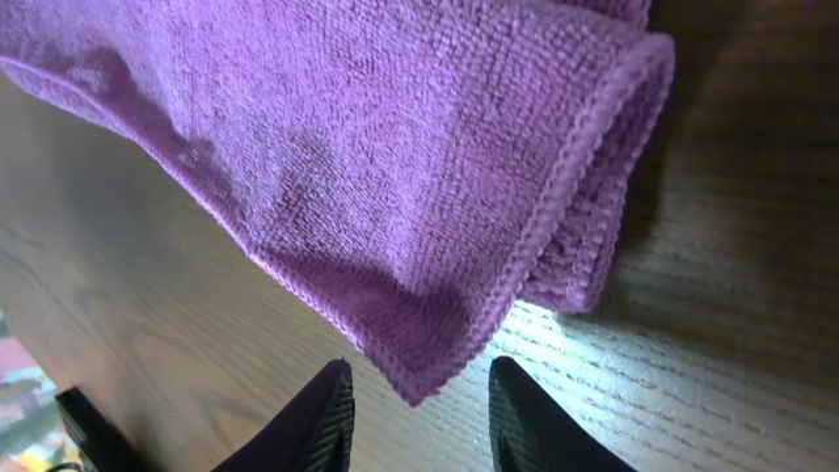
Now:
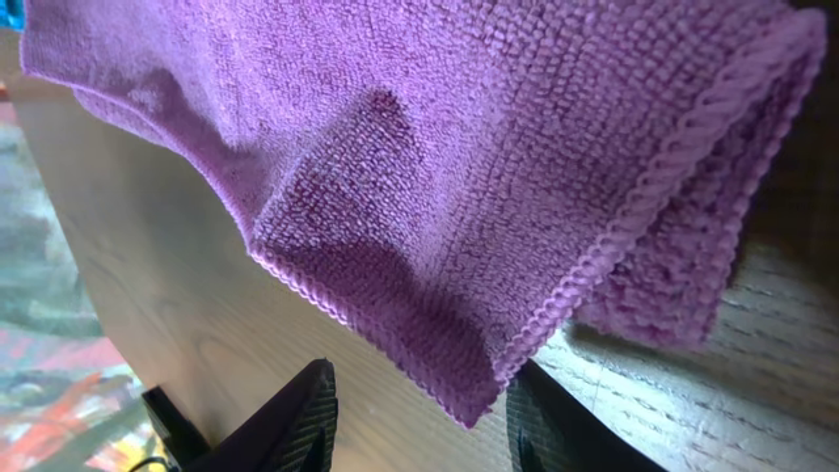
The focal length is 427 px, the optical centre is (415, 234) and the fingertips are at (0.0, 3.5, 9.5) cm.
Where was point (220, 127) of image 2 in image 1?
[172, 113]
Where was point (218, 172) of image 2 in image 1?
[175, 160]
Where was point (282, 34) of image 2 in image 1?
[250, 31]
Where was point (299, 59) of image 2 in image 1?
[262, 56]
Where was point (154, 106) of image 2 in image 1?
[98, 86]
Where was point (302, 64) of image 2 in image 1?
[264, 61]
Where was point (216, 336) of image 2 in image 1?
[151, 327]
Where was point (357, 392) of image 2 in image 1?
[295, 374]
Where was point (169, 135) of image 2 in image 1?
[116, 117]
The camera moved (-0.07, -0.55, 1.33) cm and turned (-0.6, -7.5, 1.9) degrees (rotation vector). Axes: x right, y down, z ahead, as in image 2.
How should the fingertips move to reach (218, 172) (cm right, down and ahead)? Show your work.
In image 1: (175, 160)
Lens distortion: small, but the parallax is too slight for a reliable depth
Depth by eye ≈ 14.4 cm
Right of the camera = (x - centre x) · depth / focal length = (218 - 415) · 14.4 / 427 = -6.6 cm
Down from the camera = (y - centre y) · depth / focal length = (172 - 234) · 14.4 / 427 = -2.1 cm
From the fingertips = (right, down, depth) - fingertips = (-6.6, -2.1, 14.4) - (0.0, 3.5, 9.5) = (-6.6, -5.6, 4.9) cm
Is that point where the fingertips would close? no
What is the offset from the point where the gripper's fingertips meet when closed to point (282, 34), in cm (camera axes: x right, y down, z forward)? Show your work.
In image 1: (250, 31)
Lens distortion: small, but the parallax is too slight for a reliable depth
Depth by eye ≈ 10.9 cm
Right of the camera = (x - centre x) · depth / focal length = (282 - 415) · 10.9 / 427 = -3.4 cm
Down from the camera = (y - centre y) · depth / focal length = (34 - 234) · 10.9 / 427 = -5.1 cm
From the fingertips = (right, down, depth) - fingertips = (-3.4, -5.1, 10.9) - (0.0, 3.5, 9.5) = (-3.4, -8.6, 1.4) cm
Is that point where the fingertips would close? no
